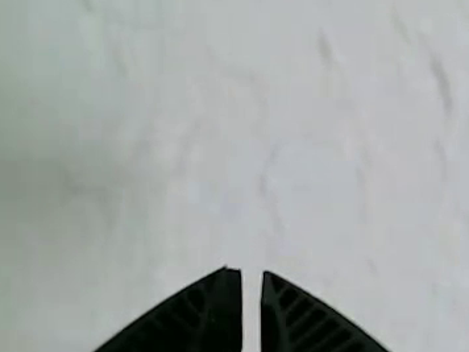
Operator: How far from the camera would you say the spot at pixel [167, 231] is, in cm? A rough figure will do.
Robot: roughly 23 centimetres
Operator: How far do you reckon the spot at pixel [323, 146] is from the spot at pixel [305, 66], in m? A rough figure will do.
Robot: roughly 0.03 metres
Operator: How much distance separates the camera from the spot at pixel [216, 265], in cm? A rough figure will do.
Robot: roughly 22 centimetres
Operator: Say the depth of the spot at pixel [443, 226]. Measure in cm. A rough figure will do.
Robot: roughly 21 centimetres
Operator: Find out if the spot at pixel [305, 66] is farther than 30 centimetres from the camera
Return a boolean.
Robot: false
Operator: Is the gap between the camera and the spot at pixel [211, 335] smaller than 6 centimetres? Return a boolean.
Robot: false
